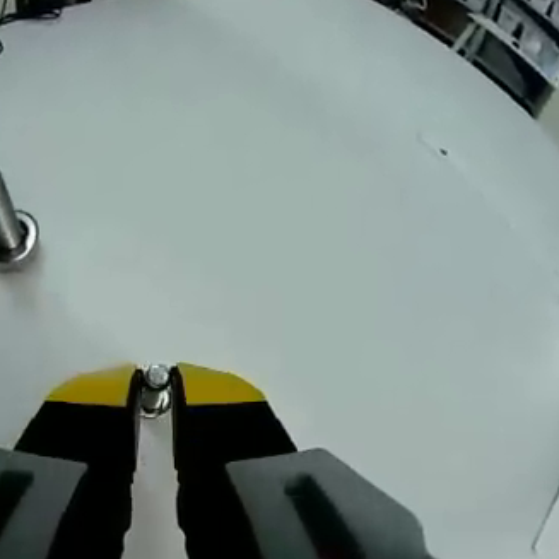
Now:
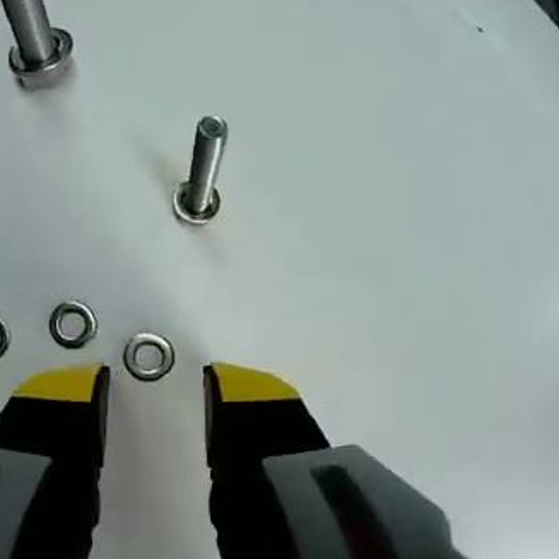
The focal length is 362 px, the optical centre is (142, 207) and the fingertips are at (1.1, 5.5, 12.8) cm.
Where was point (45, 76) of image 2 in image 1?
[13, 263]
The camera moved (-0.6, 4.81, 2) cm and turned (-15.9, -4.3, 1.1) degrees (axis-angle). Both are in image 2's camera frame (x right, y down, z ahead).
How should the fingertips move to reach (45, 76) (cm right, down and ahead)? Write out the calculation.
Match in image 1: (13, 263)
Lens distortion: too large to triangulate
Depth ≈ 17.8 cm
Right of the camera ≈ -5.2 cm
Down from the camera ≈ -6.9 cm
Offset = (right, down, depth) − fingertips = (-5.2, -6.9, 17.8) − (1.1, 5.5, 12.8) = (-6.3, -12.4, 5.0) cm
Between the fingers? no
